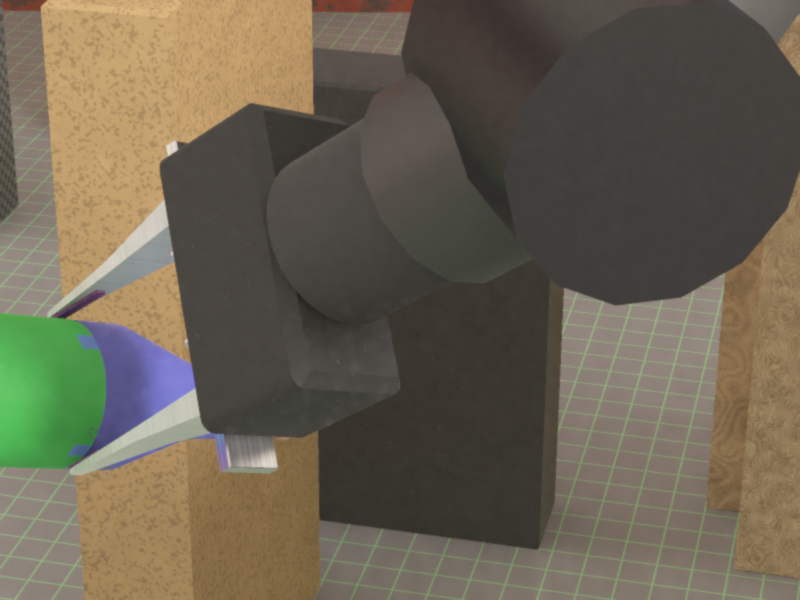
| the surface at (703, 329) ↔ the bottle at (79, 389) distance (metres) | 2.15 |
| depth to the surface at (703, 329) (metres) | 2.92 |
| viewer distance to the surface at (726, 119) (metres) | 0.63 |
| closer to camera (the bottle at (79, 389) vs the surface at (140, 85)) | bottle at (79, 389) |
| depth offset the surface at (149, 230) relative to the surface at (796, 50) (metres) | -1.31 |
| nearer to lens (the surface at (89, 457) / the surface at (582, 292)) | surface at (582, 292) |
